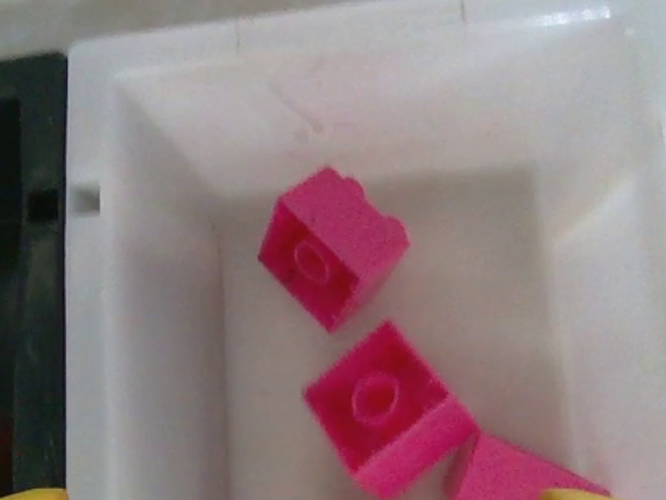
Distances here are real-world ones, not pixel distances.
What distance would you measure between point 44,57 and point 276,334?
99 millimetres

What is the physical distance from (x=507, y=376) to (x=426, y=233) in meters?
0.048

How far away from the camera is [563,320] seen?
180 millimetres

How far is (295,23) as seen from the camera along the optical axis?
128 millimetres

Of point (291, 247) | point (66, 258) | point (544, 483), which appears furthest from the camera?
point (291, 247)

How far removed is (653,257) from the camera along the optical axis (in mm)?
119

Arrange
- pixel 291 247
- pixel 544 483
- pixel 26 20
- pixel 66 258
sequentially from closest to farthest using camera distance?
pixel 66 258, pixel 544 483, pixel 291 247, pixel 26 20

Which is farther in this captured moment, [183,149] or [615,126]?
[183,149]

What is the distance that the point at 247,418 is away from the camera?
0.611 feet

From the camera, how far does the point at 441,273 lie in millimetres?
190

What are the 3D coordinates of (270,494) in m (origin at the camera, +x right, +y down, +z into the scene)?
(-0.018, 0.071, 0.181)

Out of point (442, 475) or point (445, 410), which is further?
point (442, 475)

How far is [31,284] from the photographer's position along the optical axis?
0.401ft

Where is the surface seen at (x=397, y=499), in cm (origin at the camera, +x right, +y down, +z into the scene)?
(1.8, 7.1, 17.7)

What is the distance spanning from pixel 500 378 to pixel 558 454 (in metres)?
0.026

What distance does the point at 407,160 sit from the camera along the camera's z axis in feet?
0.595

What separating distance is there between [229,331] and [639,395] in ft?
0.369

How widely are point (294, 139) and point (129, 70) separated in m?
0.046

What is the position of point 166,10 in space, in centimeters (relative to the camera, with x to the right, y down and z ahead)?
(-5.8, -8.4, 22.3)

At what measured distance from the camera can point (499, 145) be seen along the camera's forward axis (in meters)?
0.174

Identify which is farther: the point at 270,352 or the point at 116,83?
the point at 270,352

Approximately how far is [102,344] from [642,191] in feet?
0.347

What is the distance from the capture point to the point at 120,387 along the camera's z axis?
0.385ft
